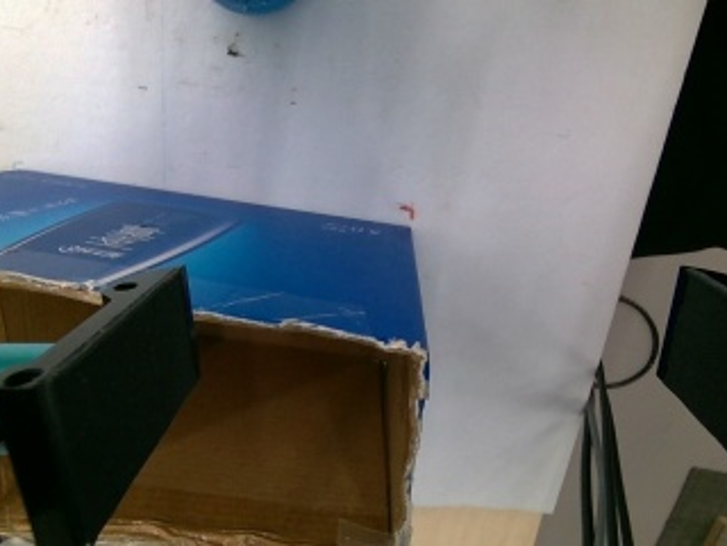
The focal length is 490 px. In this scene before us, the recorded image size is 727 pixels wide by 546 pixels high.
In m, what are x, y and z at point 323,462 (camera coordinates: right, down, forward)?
(-0.019, 0.089, 0.233)

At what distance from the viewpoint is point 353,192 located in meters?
0.30

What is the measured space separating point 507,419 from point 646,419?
915mm

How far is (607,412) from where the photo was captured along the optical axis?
310 millimetres

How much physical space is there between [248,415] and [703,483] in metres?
1.29

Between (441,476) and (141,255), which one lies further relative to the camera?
(441,476)

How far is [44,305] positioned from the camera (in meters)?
0.20

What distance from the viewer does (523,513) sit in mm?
379

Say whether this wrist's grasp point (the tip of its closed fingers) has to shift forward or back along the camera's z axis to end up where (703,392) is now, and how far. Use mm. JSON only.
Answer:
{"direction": "back", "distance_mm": 21}

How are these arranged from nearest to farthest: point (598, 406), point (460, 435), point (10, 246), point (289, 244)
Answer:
1. point (10, 246)
2. point (289, 244)
3. point (598, 406)
4. point (460, 435)

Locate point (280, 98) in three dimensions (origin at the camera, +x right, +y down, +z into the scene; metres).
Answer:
(-0.048, -0.101, 0.288)

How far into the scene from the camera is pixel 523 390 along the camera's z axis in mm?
339

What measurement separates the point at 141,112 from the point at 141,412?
0.866 feet

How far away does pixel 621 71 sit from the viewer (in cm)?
27.4

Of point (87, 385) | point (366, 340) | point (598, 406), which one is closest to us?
point (87, 385)

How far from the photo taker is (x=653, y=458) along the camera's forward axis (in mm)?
1098

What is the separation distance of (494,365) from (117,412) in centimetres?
29.4

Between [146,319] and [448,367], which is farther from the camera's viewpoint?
[448,367]

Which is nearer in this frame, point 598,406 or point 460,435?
point 598,406

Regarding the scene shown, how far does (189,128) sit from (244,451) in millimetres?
186

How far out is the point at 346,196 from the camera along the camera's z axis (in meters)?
0.30

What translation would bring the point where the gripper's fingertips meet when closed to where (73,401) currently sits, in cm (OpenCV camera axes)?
(-5.0, 0.8, -5.1)

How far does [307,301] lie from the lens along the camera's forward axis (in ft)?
0.56

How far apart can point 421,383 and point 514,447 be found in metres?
0.23

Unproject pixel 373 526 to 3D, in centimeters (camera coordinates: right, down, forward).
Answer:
(0.4, 10.2, 19.9)

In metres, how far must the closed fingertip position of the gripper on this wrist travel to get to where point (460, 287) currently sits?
0.21

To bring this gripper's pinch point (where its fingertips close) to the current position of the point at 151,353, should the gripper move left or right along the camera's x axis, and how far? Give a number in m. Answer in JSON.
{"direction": "left", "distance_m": 0.048}
